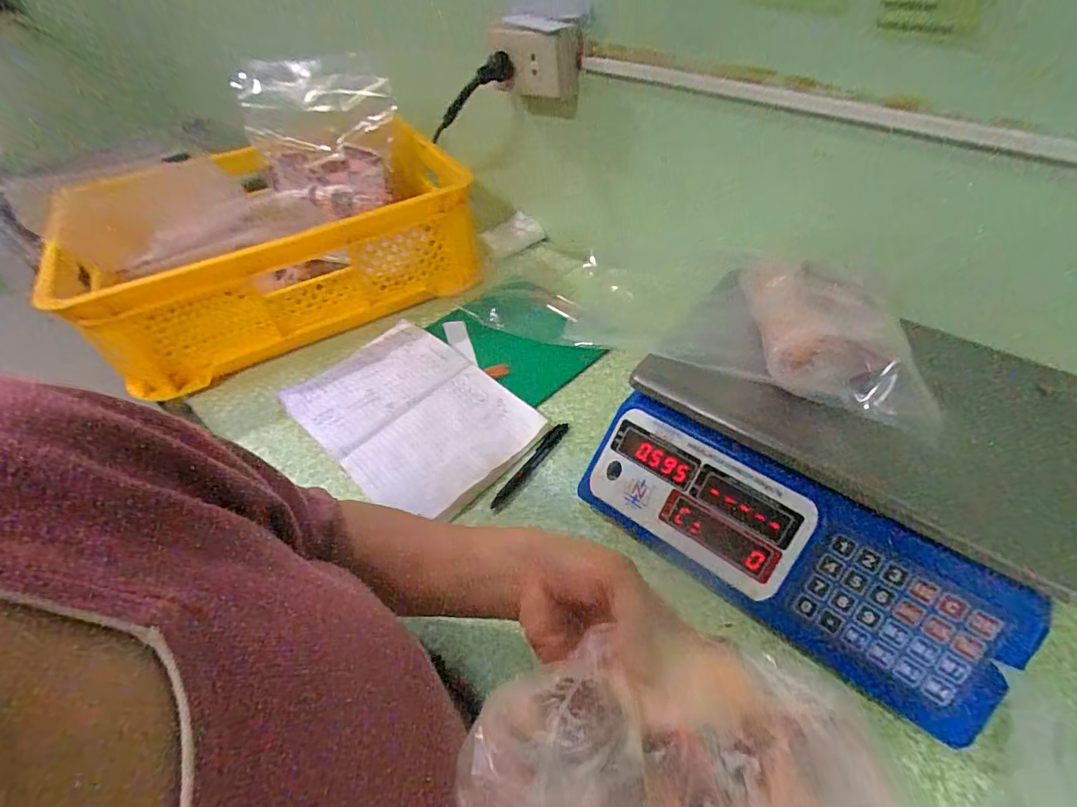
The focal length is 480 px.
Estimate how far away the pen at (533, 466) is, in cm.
53.7
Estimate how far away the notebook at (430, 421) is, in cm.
57.9
